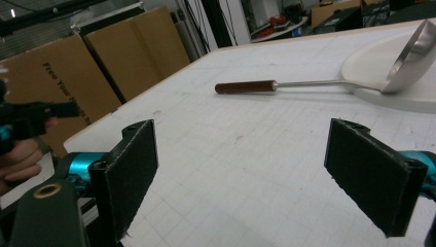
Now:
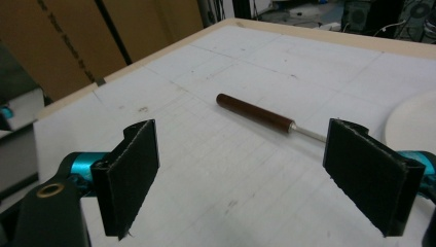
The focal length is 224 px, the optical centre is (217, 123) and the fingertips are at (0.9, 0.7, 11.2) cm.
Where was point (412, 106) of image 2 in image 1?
[358, 54]
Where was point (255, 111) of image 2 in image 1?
[245, 85]
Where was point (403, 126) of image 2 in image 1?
[353, 65]
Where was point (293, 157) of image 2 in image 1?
[280, 104]
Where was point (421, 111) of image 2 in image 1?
[364, 55]
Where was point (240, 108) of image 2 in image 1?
[234, 88]
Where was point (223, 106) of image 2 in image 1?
[221, 92]
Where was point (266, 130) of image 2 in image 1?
[256, 96]
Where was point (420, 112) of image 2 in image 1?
[363, 56]
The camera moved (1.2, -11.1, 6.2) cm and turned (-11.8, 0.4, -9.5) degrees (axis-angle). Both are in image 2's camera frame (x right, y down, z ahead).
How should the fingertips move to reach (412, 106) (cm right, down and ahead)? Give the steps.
Match in image 1: (358, 54)
Lens distortion: small
Without the rotation = (358, 54) rotated by (11.8, -0.4, 9.5) degrees = (381, 27)
Shift in y = 27 − 106 = -79 px
Pixels from centre = 27 − 123 = -96 px
Depth = (focal length × move down − pixels from centre × move ahead) / shift = (224 × (-11.1) − (-96) × 6.2) / (-79) = (-2486.4 − (-595.2)) / (-79) = -1891.2 / (-79) = 23.9 cm
Right of the camera ≈ 21.0 cm
Down from the camera ≈ -1.8 cm
Offset = (right, down, depth) − fingertips = (21.0, -1.8, 23.9) − (0.9, 0.7, 11.2) = (20.1, -2.5, 12.7) cm
Would closing now pinch that exact spot? no
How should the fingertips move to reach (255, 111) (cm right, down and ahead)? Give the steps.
Match in image 1: (245, 85)
Lens distortion: small
Without the rotation = (245, 85) rotated by (11.8, -0.4, 9.5) degrees = (255, 41)
Shift in y = 41 − 111 = -70 px
Pixels from centre = 41 − 123 = -82 px
Depth = (focal length × move down − pixels from centre × move ahead) / shift = (224 × (-11.1) − (-82) × 6.2) / (-70) = (-2486.4 − (-508.4)) / (-70) = -1978 / (-70) = 28.3 cm
Right of the camera = (x − centre x) × depth / focal length = (255 − 217) × 28.3 / 224 = 4.8 cm
Down from the camera = (y − centre y) × depth / focal length = (111 − 123) × 28.3 / 224 = -1.5 cm
Offset = (right, down, depth) − fingertips = (4.8, -1.5, 28.3) − (0.9, 0.7, 11.2) = (3.9, -2.2, 17.1) cm
Would closing now pinch that exact spot? no
